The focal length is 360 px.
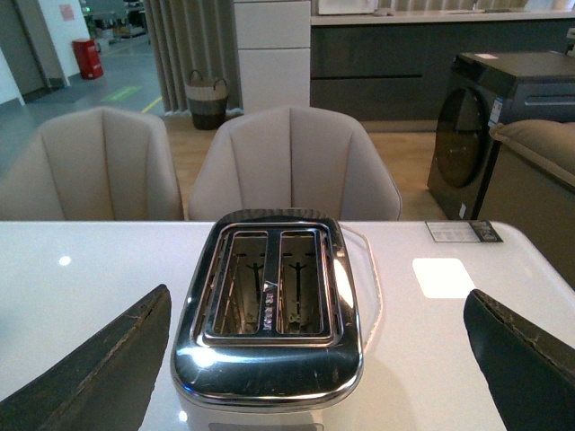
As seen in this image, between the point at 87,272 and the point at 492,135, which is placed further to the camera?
the point at 492,135

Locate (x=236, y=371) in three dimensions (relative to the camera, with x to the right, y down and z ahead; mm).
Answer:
(-37, 112, 262)

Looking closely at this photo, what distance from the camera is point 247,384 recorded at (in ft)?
0.831

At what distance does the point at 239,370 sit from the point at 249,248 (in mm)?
173

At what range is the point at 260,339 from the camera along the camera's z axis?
0.282 metres

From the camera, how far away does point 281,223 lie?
417 millimetres

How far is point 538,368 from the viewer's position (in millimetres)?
74

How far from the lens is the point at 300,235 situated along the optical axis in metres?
0.411

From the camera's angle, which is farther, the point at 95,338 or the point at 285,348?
the point at 285,348

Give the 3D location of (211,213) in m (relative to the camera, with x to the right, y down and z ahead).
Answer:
(-0.176, -0.015, 0.831)

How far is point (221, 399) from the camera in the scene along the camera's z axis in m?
0.248

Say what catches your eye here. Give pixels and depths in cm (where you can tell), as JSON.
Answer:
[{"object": "dark washing machine", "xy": [485, 126], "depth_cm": 167.7}, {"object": "toaster", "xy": [269, 359], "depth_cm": 26.8}, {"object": "basket", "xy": [207, 90]}]

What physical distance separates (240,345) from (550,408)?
235 millimetres

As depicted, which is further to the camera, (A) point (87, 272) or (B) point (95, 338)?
(A) point (87, 272)

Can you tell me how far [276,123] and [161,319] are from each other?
854mm

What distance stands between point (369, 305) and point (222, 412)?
14.07 inches

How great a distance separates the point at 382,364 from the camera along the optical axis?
478mm

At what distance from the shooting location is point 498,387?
0.283 ft
